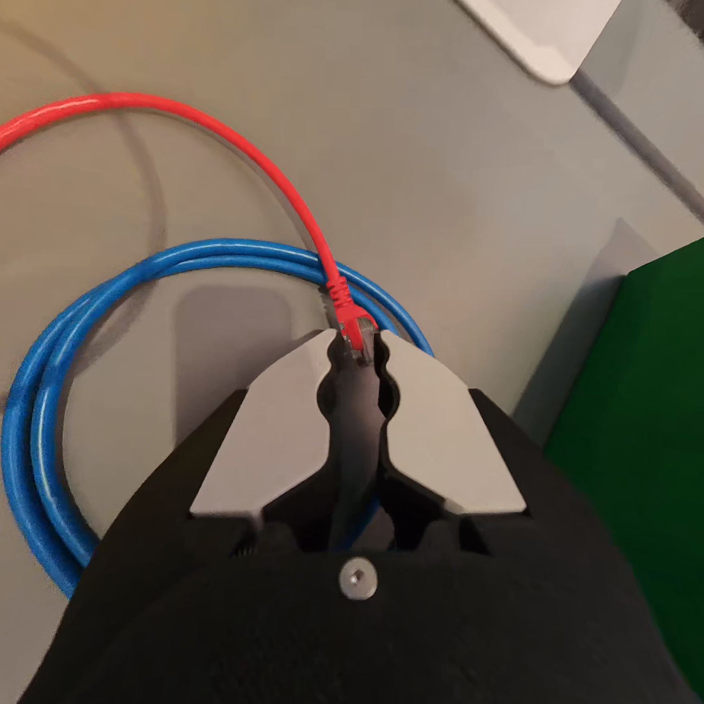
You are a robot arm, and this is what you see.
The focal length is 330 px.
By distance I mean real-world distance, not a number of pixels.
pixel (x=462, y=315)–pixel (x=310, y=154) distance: 115 mm
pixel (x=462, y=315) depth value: 176 mm
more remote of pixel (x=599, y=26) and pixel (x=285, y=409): Pixel (x=599, y=26)
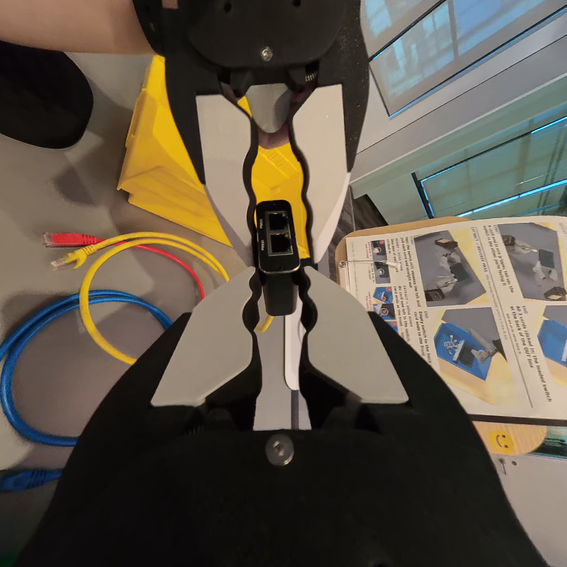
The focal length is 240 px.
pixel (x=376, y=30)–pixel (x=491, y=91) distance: 1349 mm
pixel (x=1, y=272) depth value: 202 mm
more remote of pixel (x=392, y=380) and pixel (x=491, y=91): Pixel (x=491, y=91)
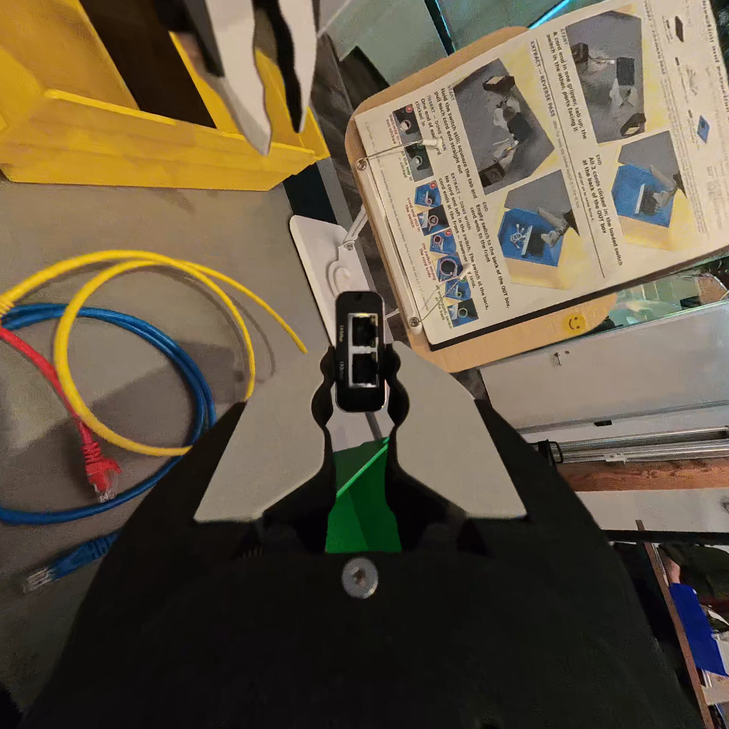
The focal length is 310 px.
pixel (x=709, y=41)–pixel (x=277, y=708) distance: 655 mm
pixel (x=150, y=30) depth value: 271 mm
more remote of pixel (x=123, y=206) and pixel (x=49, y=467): Pixel (x=123, y=206)
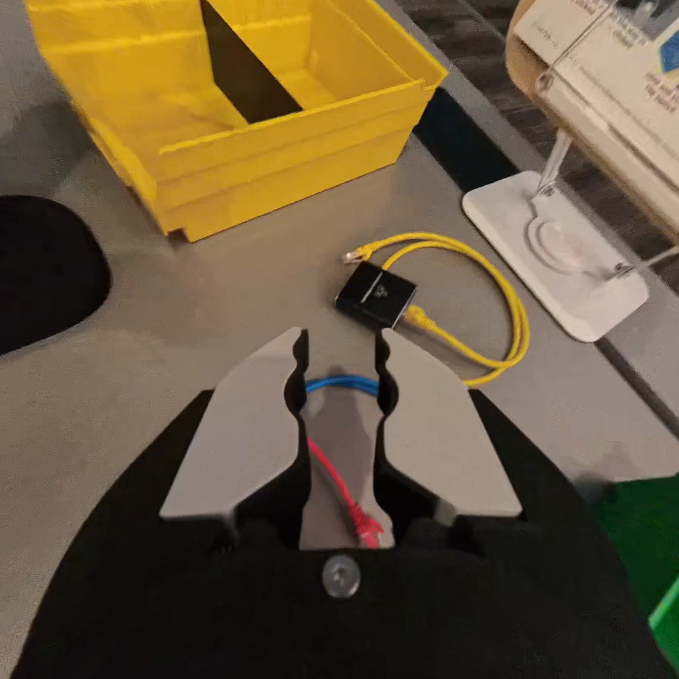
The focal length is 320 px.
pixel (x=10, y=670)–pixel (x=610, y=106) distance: 526 mm
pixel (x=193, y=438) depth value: 79 mm
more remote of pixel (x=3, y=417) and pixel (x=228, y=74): Pixel (x=228, y=74)
